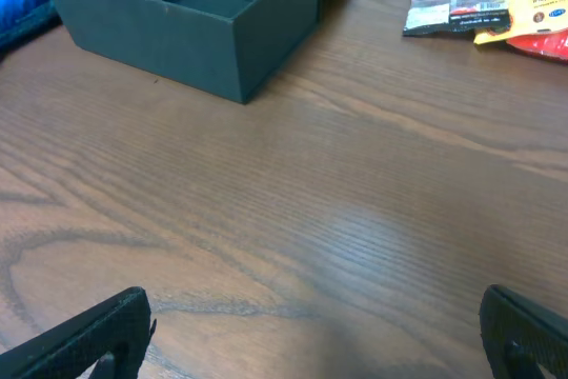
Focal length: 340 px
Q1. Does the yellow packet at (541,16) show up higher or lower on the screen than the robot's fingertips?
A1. The yellow packet at (541,16) is higher in the picture.

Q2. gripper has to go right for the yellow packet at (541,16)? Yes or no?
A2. yes

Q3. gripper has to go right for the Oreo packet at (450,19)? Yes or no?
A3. yes

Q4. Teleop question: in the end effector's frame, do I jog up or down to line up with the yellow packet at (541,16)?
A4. The gripper should go up.

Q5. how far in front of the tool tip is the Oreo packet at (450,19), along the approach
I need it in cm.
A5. 36.4 centimeters more.

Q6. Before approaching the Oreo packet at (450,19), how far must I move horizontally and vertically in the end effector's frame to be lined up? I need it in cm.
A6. The gripper should go 15.9 centimeters to the right and 8.6 centimeters up.

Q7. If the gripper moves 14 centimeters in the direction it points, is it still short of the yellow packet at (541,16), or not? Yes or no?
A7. yes

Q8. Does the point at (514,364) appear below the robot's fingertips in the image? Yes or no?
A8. Yes.

